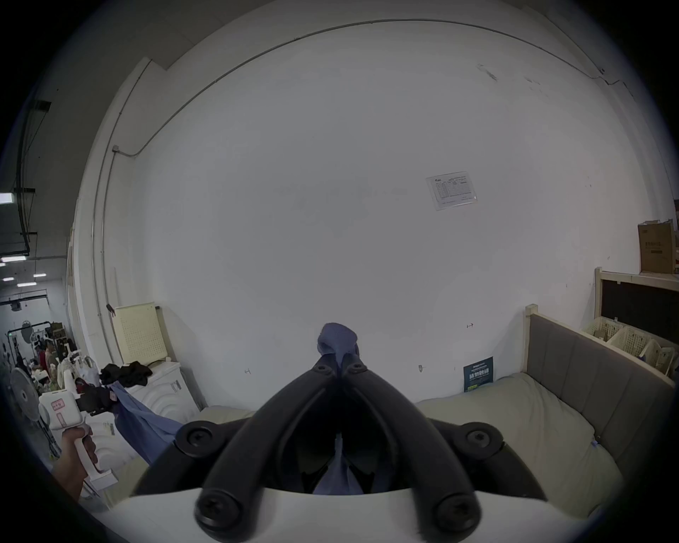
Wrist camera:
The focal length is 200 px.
Prompt: Estimate the camera's range to the spot at pixel 189,194. Measure in cm. Roughly is fine. Leave out the unit.
Response: 109

Prompt: Kindly provide the distance between the spot at pixel 468,163 and the spot at pixel 321,316. Measure in cm. Roughly is fine. Leave out the unit.
Response: 106

Prompt: Let me know the depth of the spot at pixel 468,163. Measure in cm. Roughly is fine. Leave out the unit.
Response: 76

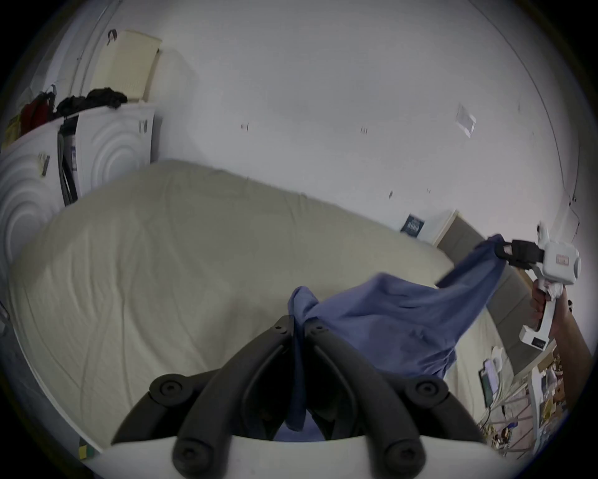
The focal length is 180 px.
Prompt: Estimate the camera's range to the spot at pixel 294,157. Measure in cm. Roughly is fine. Leave out the unit.
Response: 94

Prompt: Kindly provide the distance between the spot at pixel 171,245 and the spot at pixel 269,215. Measure in cm. Roughly is fine. Leave out the unit.
Response: 36

Prompt: Let me know the depth of the spot at pixel 340,251. Measure in cm. Roughly is fine. Leave out the unit.
Response: 60

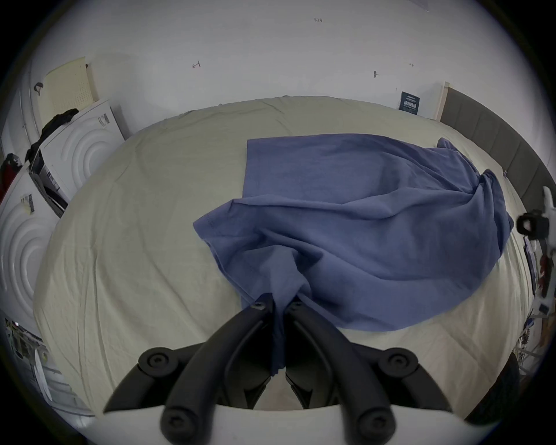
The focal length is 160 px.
Prompt: Estimate the camera's range to the spot at pixel 150,222. Measure in cm. Roughly is fine. Leave out the unit.
Response: 19

Prompt: Kindly provide the distance between the spot at pixel 403,221 and the spot at pixel 393,260. Measure in cm. Roughly is fine. Leave out the unit.
Response: 5

Prompt: Let me know the depth of the spot at pixel 403,221. Measure in cm. Roughly is fine. Leave out the unit.
Response: 16

